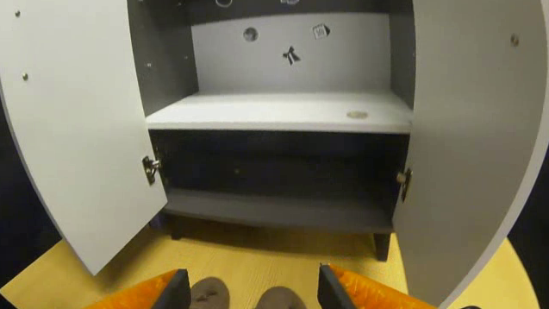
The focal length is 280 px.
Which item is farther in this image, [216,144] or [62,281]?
[216,144]

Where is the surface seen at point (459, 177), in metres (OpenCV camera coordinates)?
(0.192, 0.027, 0.239)

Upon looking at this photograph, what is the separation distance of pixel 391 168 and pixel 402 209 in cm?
12.1

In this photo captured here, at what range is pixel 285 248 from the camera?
0.540 meters

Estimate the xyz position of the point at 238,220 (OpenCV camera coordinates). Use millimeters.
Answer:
(-62, 133, 473)

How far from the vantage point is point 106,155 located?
0.370m

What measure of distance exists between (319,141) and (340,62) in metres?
0.225

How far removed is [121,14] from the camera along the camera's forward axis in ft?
1.172

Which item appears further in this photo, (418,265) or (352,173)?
(352,173)

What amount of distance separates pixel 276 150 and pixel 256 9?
408 millimetres

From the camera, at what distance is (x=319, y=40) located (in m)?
0.604

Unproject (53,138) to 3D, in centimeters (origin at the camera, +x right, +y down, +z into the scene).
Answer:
(-27.8, -2.2, 26.7)

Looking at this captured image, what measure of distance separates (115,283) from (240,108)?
0.481 metres

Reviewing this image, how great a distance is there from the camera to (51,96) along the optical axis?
256 millimetres

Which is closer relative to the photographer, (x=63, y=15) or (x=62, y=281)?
(x=63, y=15)

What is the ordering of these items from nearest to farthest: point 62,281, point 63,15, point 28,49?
1. point 28,49
2. point 63,15
3. point 62,281

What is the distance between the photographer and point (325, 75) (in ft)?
2.110

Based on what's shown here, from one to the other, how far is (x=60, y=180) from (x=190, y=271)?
0.322 m

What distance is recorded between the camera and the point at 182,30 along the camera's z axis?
0.593m

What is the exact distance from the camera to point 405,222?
388 mm

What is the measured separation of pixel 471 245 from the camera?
199 mm

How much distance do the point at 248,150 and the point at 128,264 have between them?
437 mm

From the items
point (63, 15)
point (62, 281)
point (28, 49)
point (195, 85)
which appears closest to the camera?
point (28, 49)
